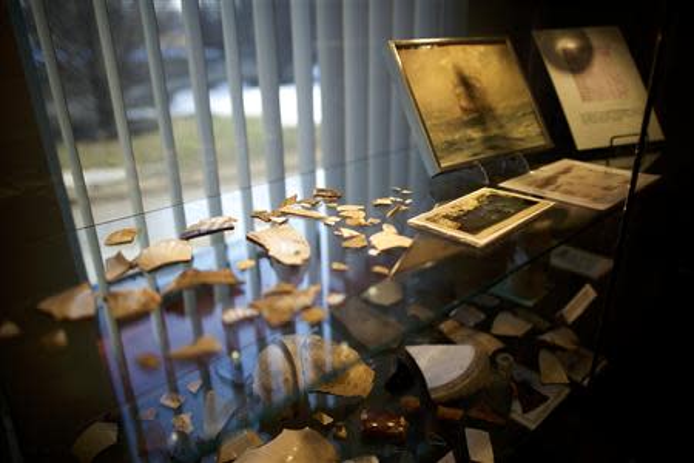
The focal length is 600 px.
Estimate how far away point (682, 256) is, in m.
1.226
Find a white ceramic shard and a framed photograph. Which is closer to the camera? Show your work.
White ceramic shard: at (310, 369), depth ≈ 68.1 cm
Framed photograph: at (466, 101), depth ≈ 93.8 cm
Compare the depths: 68.1 < 93.8
Answer: white ceramic shard
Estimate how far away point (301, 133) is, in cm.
106.0
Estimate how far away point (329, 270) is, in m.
0.728
